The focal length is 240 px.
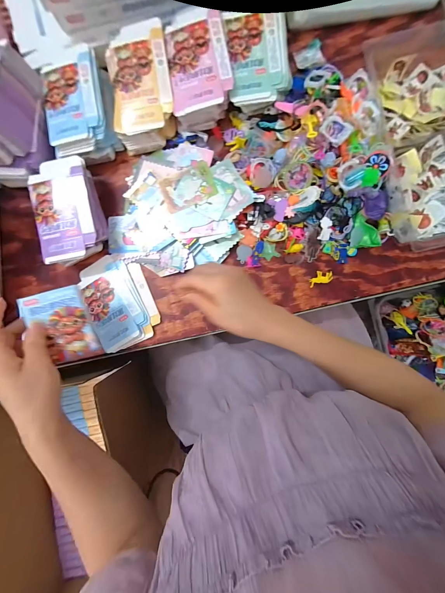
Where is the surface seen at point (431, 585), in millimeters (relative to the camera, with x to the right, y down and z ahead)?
(123, 170, 140)

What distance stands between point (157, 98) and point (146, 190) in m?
0.14

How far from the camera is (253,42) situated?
1.184ft

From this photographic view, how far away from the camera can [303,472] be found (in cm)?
19.7

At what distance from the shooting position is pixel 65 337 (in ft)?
1.00

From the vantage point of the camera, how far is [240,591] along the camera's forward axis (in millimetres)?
149

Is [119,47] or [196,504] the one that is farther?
[119,47]

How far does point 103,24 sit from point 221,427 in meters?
0.62

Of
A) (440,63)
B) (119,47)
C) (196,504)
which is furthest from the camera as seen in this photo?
(440,63)

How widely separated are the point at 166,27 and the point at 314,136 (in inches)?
10.84

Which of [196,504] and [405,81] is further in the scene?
[405,81]

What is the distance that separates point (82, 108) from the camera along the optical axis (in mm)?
369

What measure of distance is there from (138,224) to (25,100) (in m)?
0.24

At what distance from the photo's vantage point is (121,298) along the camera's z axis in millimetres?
400

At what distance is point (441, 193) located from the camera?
365mm

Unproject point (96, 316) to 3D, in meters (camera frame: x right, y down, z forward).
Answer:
(-0.211, 0.033, 0.400)

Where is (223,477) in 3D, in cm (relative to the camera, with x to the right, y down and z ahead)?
(0.1, 15.8, 20.8)

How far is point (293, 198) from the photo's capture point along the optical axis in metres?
0.39

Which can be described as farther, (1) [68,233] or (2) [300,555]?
(1) [68,233]

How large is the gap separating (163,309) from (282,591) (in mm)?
335

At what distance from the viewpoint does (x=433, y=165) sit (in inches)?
14.47

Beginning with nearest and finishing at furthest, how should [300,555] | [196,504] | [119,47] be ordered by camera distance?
[300,555] < [196,504] < [119,47]
